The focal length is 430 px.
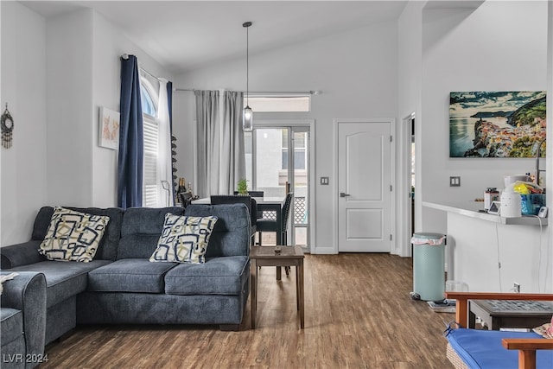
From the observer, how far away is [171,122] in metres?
6.21

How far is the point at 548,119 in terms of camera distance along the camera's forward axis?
8.54 feet

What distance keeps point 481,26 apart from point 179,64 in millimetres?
3933

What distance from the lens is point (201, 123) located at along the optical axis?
643cm

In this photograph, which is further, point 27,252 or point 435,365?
point 27,252

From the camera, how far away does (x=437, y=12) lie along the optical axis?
483 cm

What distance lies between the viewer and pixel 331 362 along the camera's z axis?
264 centimetres

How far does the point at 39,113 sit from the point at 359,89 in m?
4.30

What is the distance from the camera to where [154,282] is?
3.15 meters

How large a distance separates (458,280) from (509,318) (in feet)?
6.56

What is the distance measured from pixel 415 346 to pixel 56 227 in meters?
2.98

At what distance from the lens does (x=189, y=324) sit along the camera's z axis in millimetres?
3336

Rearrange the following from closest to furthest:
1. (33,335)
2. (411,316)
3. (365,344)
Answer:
(33,335)
(365,344)
(411,316)

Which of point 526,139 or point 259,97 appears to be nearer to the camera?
point 526,139

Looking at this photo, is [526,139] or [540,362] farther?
[526,139]

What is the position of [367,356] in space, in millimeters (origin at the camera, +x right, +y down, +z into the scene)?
(579, 1092, 2729)

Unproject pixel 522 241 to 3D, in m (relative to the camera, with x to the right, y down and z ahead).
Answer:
(1.63, 0.38, 2.86)

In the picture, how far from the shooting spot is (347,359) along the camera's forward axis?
2693mm

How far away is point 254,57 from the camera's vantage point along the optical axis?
6.48 meters

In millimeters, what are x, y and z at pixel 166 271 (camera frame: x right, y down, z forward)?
(-831, 658, 3240)

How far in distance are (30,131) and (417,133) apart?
4031 mm

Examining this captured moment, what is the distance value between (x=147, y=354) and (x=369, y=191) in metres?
4.46

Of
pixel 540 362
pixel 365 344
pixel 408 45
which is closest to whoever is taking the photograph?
pixel 540 362
